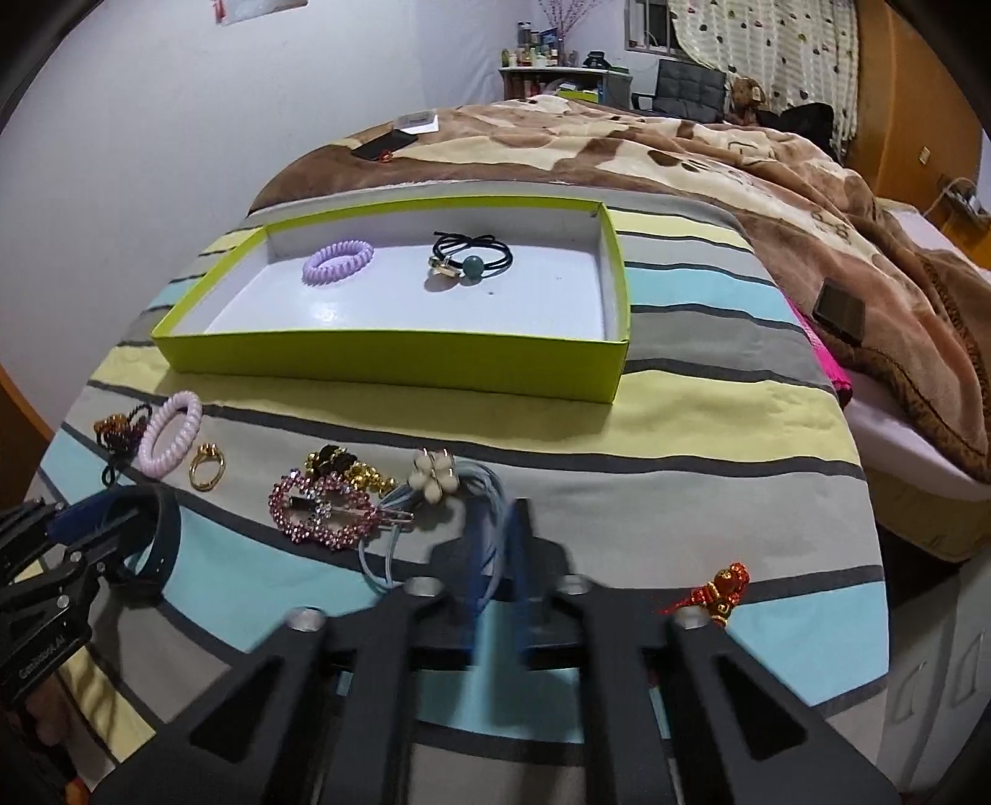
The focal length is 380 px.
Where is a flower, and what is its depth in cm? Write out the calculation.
Pixel: (432, 476)
Edges: (416, 456), (452, 492)
Apparent span = √((452 − 416)² + (492 − 456)²) = 51 px
True span ≈ 1.7 cm
Depth = focal length × true span / apparent span = 380 × 1.7 / 51 = 12.7 cm
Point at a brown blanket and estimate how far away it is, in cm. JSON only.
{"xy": [573, 146], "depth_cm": 64.6}
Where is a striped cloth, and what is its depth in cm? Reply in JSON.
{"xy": [724, 454], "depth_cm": 13.2}
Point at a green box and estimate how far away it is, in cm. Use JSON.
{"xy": [332, 330], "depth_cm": 14.3}
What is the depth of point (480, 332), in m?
0.134
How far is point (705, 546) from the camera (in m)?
0.111
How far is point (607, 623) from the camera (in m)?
0.066
